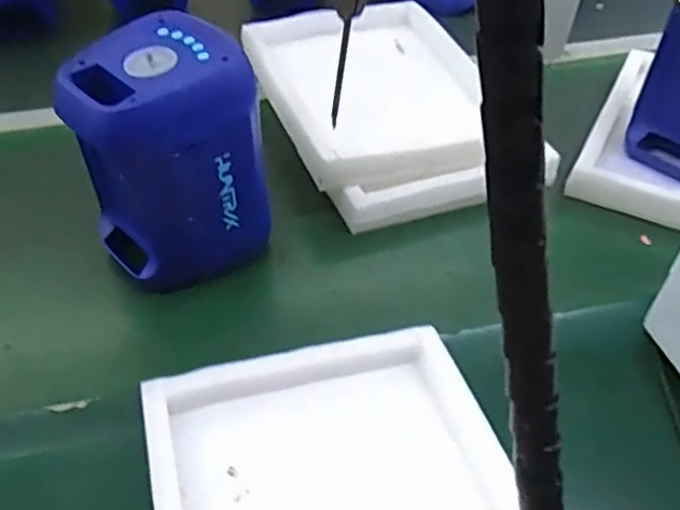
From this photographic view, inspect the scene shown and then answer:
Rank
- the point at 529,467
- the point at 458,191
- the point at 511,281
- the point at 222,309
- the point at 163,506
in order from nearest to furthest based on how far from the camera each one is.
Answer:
the point at 511,281, the point at 529,467, the point at 163,506, the point at 222,309, the point at 458,191

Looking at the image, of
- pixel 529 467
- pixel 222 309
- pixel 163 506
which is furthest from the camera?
pixel 222 309

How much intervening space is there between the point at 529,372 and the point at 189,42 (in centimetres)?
51.6

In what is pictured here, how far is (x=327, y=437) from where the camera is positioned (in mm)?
589

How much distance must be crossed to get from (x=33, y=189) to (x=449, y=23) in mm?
800

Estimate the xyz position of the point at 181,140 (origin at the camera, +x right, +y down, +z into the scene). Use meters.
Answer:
(-0.146, -0.106, 0.604)

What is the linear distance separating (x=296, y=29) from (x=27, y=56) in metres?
0.530

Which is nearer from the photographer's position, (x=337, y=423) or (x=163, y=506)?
(x=163, y=506)

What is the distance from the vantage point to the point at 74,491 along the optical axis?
0.615 metres

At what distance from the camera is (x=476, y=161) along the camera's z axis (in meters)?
0.850

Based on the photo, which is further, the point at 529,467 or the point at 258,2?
the point at 258,2

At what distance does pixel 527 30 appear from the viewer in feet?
0.656

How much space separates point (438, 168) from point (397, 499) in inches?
16.57

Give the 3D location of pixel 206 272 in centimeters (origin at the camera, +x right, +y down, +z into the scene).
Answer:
(-15.1, 1.9, 73.6)

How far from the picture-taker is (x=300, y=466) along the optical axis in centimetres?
57.3

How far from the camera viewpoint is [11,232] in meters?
1.185

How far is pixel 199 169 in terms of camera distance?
636 mm

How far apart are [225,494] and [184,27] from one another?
45.4cm

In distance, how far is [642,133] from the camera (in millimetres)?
932

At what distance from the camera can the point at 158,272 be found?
0.709 m

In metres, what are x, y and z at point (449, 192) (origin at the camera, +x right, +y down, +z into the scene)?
(0.135, -0.077, 0.844)

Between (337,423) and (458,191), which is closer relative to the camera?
(337,423)
